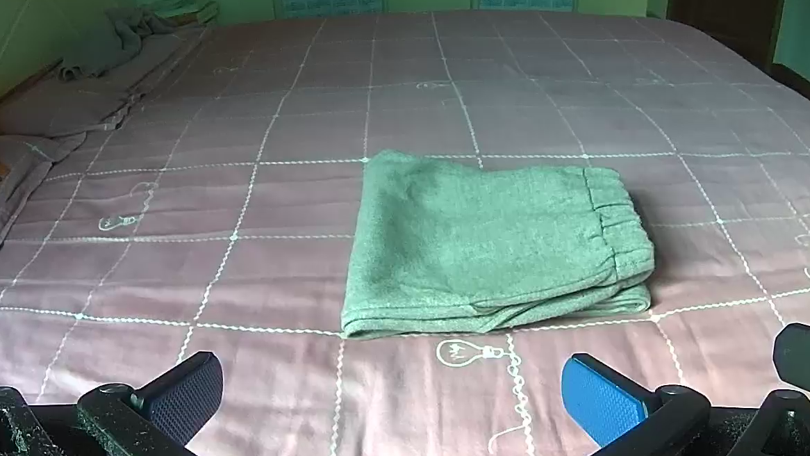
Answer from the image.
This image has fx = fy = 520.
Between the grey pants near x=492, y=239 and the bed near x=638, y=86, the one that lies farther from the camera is the bed.
